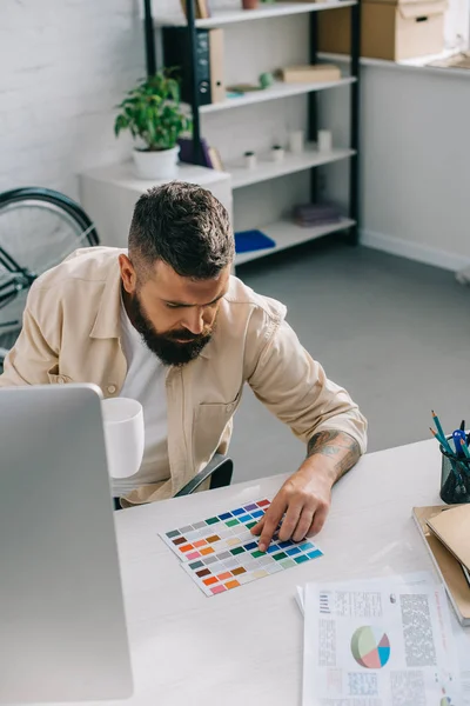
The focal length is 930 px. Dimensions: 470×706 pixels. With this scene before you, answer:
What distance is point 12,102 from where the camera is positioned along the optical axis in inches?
136

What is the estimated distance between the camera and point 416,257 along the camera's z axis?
14.5 ft

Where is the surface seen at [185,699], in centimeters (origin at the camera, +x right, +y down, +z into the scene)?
(-6, 42, 112)

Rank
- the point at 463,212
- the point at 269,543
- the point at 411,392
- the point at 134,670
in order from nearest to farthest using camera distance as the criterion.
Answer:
the point at 134,670, the point at 269,543, the point at 411,392, the point at 463,212

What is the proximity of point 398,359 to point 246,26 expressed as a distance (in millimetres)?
1764

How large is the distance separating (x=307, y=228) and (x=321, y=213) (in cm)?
11

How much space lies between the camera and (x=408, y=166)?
171 inches

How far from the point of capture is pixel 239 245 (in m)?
4.24

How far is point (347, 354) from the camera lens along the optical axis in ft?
11.4

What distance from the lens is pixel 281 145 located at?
4586 millimetres

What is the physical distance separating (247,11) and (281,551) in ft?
9.90

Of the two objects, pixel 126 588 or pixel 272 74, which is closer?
pixel 126 588

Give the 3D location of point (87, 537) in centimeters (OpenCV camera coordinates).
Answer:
(-14, 18, 91)

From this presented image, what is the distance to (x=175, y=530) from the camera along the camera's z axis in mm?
1418

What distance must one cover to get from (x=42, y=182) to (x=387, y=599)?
2.76m

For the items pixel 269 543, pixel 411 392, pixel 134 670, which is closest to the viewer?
pixel 134 670

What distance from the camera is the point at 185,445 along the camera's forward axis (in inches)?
65.2

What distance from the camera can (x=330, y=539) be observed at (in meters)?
1.39

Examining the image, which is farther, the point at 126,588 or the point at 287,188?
the point at 287,188

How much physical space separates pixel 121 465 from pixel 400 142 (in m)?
3.38

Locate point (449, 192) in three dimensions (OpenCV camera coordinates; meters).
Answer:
(0.97, -0.72, 4.19)

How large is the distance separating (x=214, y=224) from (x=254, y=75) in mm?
3007
